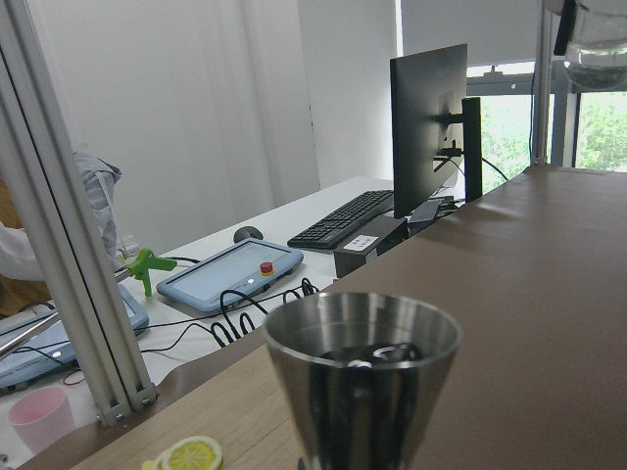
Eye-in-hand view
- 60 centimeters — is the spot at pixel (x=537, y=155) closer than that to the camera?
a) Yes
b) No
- b) No
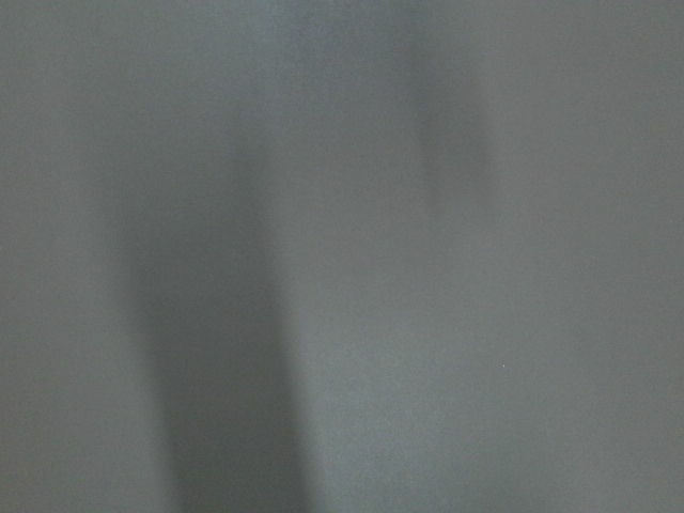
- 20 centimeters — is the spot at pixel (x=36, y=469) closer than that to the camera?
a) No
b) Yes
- a) No
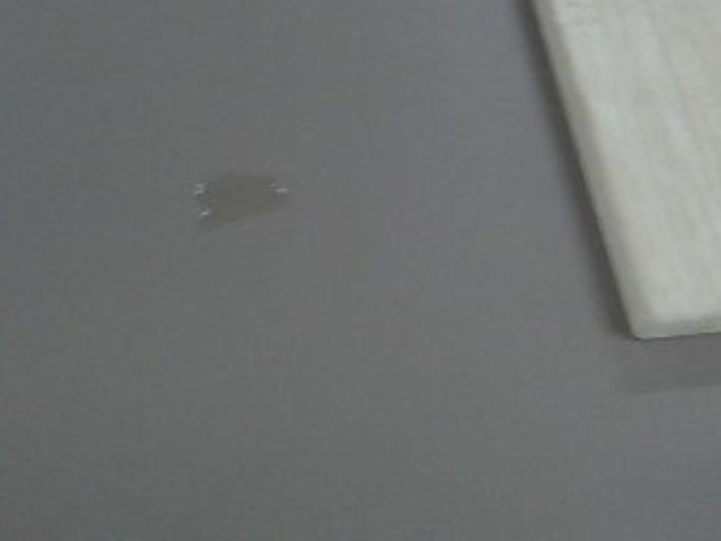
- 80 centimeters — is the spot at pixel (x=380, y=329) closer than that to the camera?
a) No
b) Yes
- b) Yes
